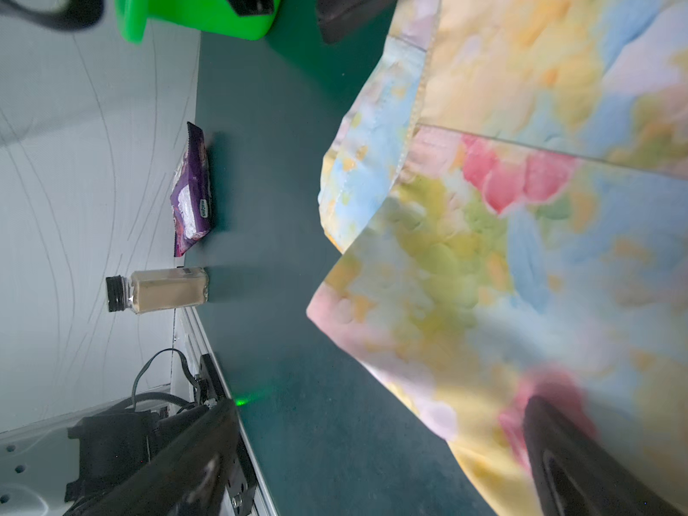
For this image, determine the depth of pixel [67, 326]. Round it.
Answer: 21 inches
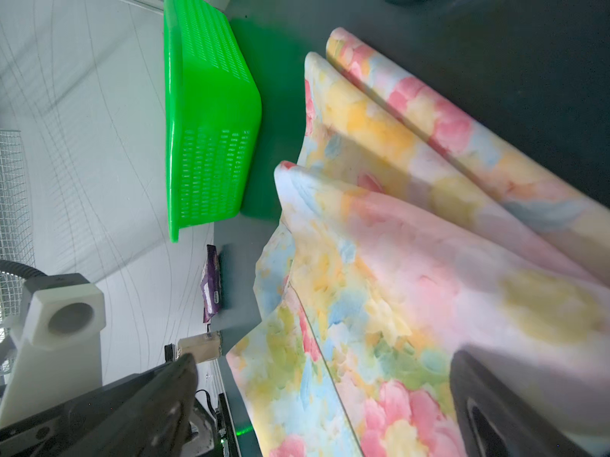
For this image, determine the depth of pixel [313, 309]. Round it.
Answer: 7 inches
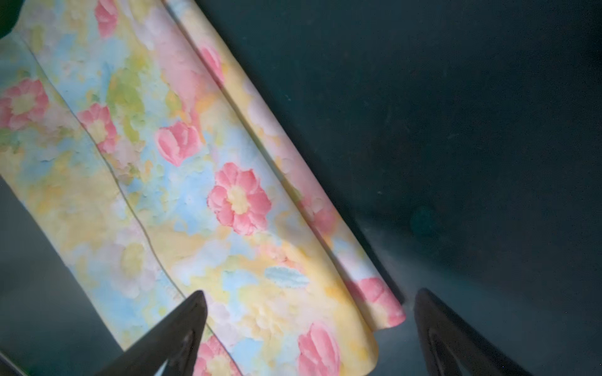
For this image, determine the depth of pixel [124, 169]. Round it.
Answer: 7 inches
